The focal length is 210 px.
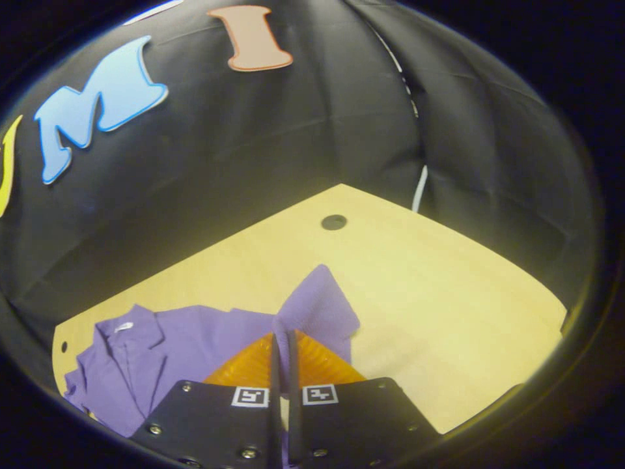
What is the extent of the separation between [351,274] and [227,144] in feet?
1.181

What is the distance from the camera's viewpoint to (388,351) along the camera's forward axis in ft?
0.640

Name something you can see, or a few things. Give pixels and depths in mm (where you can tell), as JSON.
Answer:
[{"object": "black cloth wall", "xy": [256, 143], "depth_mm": 395}, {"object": "purple garment", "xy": [152, 358], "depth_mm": 183}, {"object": "white cable", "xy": [420, 185]}, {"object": "light wooden table", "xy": [438, 306], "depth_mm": 226}]

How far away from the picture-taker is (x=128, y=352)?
0.656 ft

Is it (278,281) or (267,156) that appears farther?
(267,156)

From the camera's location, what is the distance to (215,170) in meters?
0.376

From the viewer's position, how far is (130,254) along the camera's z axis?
345mm

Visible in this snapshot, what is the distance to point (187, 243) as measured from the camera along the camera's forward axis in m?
0.419

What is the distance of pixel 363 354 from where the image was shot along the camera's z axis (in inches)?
7.82

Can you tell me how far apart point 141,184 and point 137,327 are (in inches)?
12.27

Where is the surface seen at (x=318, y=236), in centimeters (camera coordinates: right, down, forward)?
(1.2, 0.5, 39.9)

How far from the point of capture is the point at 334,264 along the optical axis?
1.085 ft

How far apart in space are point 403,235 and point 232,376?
35.2 centimetres

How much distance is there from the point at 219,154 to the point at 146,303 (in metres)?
0.384

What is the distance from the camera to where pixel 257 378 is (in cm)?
7.4

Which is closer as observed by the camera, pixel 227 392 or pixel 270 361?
pixel 227 392

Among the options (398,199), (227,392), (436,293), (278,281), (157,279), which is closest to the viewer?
(227,392)

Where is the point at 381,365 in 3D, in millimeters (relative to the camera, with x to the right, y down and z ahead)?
(83, 161, 182)
